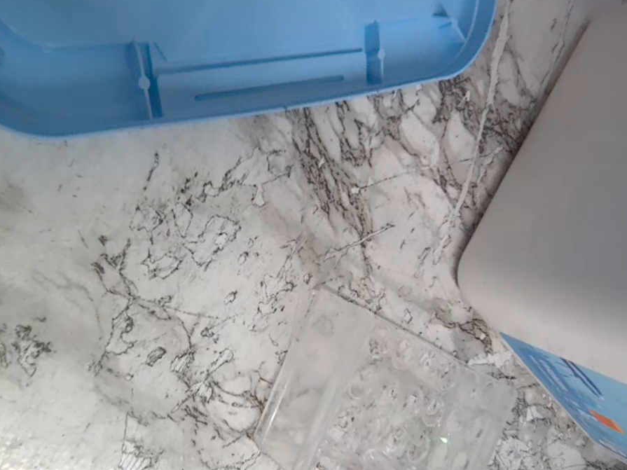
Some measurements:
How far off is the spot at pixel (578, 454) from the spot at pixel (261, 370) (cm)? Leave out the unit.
34
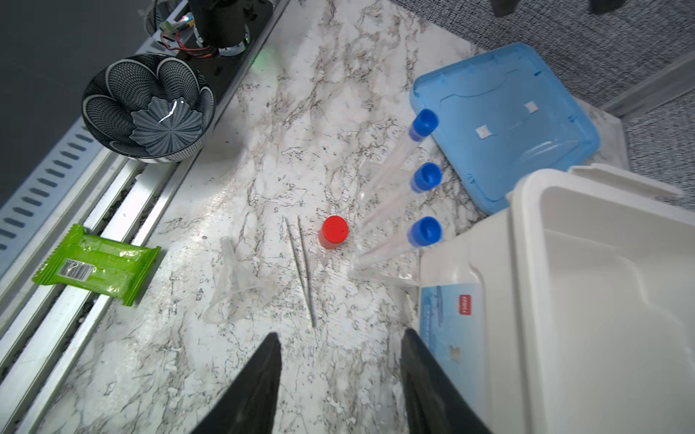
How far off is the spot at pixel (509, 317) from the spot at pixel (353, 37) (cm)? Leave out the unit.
43
